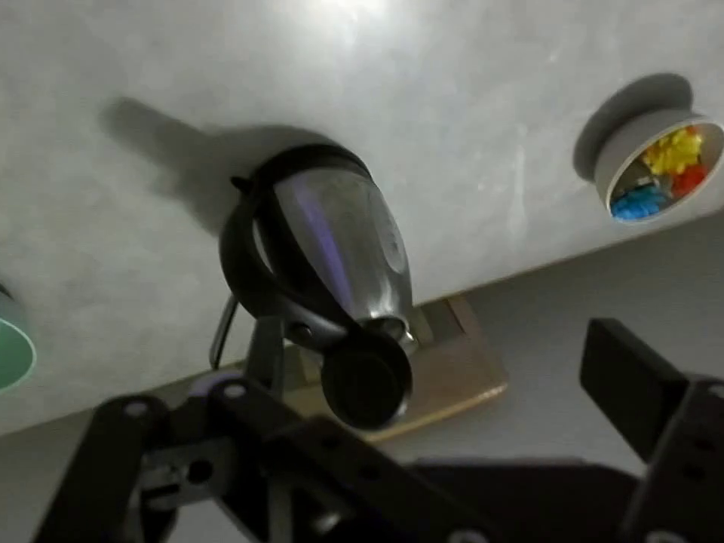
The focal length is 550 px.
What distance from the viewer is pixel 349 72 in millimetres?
544

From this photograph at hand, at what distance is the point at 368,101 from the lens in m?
0.574

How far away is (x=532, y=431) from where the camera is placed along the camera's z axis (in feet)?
2.611

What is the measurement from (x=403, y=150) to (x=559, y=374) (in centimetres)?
42.9

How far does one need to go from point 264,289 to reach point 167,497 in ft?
1.056

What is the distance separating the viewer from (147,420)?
3.98 inches

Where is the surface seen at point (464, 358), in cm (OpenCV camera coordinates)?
(15.6, 13.3, 85.1)

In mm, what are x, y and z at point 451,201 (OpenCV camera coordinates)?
(114, -89, 715)

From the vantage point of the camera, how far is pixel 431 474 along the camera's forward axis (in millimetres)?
96

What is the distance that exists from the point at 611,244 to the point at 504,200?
258 mm

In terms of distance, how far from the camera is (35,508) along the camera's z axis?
81.1cm

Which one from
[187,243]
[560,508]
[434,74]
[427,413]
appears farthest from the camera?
[427,413]

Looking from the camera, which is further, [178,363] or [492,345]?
[492,345]

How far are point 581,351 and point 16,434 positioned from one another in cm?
90.1

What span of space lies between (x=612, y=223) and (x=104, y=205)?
700 millimetres

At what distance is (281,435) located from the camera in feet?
0.302

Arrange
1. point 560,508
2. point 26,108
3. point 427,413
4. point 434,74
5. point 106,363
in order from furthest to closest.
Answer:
point 427,413 → point 106,363 → point 434,74 → point 26,108 → point 560,508

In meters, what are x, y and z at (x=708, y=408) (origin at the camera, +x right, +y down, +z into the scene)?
(0.068, 0.027, 0.112)

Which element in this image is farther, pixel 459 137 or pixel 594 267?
pixel 594 267

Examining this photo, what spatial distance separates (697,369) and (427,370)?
0.380 m

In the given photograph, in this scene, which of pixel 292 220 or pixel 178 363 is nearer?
pixel 292 220

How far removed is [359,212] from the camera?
0.531m

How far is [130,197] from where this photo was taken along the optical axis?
1.865 feet
